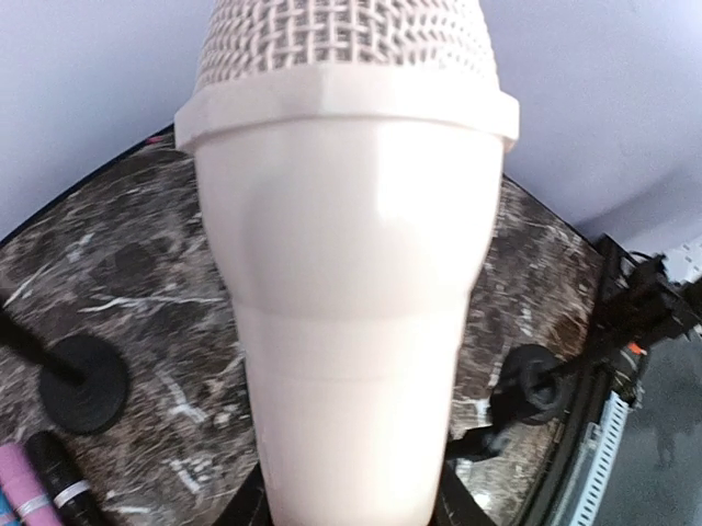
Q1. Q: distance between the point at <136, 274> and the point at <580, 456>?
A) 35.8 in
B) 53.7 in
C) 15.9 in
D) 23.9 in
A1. D

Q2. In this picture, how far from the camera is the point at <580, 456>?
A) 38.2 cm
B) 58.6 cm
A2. A

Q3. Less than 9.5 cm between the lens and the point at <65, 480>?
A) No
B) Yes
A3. A

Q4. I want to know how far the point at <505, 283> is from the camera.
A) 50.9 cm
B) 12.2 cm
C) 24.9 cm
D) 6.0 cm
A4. A

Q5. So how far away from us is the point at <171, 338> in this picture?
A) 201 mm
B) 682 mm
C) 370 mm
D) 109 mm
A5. C

